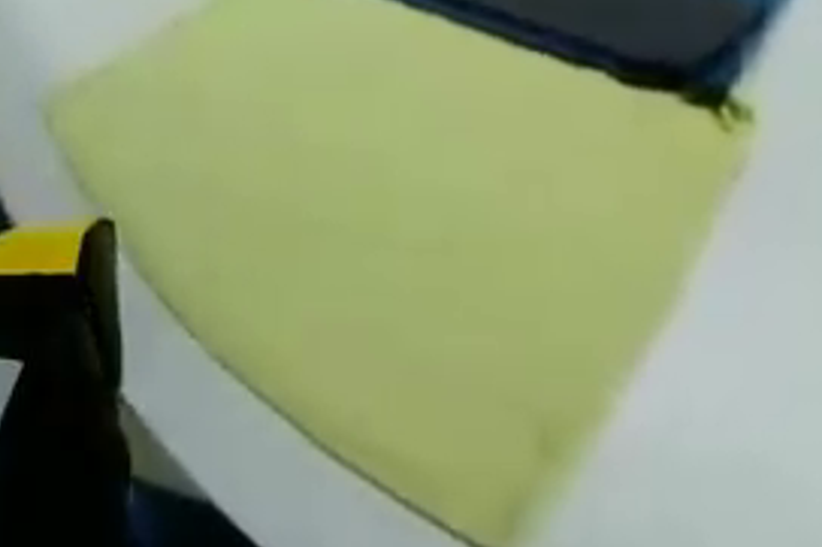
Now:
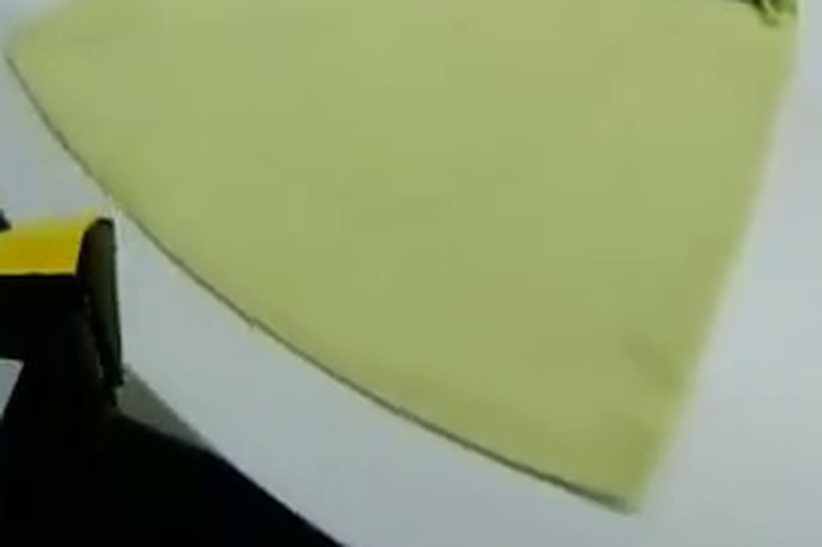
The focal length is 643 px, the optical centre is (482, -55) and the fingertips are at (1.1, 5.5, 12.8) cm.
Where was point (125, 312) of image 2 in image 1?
[124, 316]
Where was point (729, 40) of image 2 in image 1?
[681, 147]
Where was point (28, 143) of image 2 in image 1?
[55, 191]
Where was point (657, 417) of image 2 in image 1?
[542, 486]
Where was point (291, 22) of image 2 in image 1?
[289, 107]
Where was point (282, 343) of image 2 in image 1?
[250, 388]
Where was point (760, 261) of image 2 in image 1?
[667, 358]
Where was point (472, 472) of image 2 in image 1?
[385, 514]
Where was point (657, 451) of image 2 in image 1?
[535, 515]
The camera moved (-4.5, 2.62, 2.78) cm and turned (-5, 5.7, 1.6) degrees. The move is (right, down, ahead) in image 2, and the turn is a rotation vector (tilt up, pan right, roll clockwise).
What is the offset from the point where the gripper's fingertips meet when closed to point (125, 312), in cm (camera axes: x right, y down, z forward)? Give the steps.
Same point in image 1: (124, 316)
Lens distortion: too large to triangulate
Depth ≈ 18.3 cm
Right of the camera ≈ -13.3 cm
Down from the camera ≈ 13.7 cm
Offset = (right, down, depth) - fingertips = (-13.3, 13.7, 18.3) - (1.1, 5.5, 12.8) = (-14.4, 8.2, 5.5) cm
Would the fingertips close on that exact spot? no
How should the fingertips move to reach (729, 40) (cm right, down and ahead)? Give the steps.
Same point in image 1: (681, 147)
Lens distortion: large, but it mostly cancels out here
Without the rotation = (681, 147) rotated by (5, -5.7, -1.6) degrees = (614, 78)
Parallax in x = 614 - 729 = -115 px
Pixels from centre = 614 - 482 = 132 px
Depth = (focal length × move right - pixels from centre × move ahead) / parallax = (643 × (-4.5) - 132 × 2.78) / (-115) = (-2893.5 - 366.96) / (-115) = -3260.46 / (-115) = 28.4 cm
Right of the camera ≈ 11.6 cm
Down from the camera ≈ 4.5 cm
Offset = (right, down, depth) - fingertips = (11.6, 4.5, 28.4) - (1.1, 5.5, 12.8) = (10.5, -1.0, 15.6) cm
Would the fingertips close on that exact spot? no
